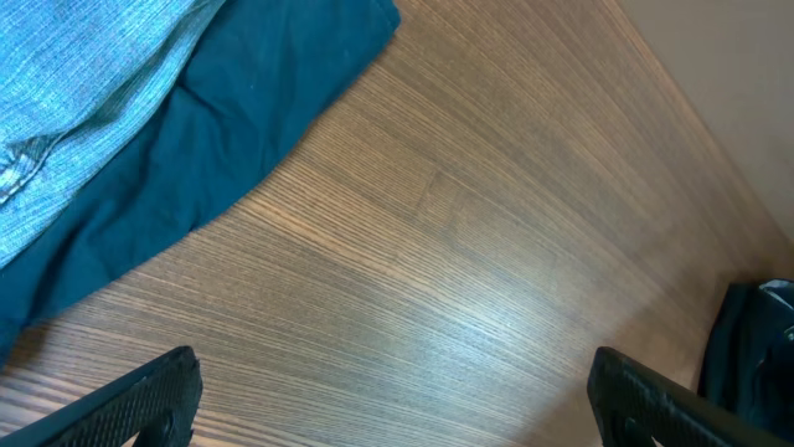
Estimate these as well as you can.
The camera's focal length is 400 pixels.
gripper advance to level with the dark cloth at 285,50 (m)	0.192
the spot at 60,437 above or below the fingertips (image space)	below
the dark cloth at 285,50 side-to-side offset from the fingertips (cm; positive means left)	6.7
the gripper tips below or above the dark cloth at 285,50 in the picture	below
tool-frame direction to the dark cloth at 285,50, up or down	up
